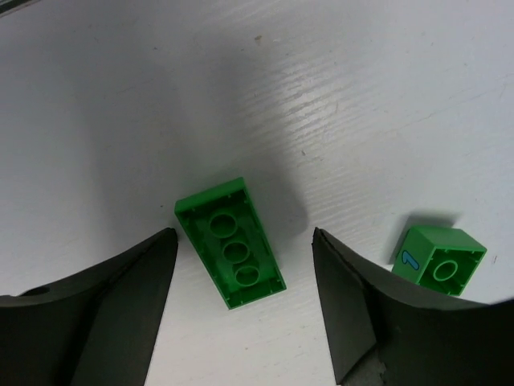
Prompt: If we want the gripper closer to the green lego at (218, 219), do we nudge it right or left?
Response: left

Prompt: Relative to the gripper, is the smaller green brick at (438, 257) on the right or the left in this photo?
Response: right

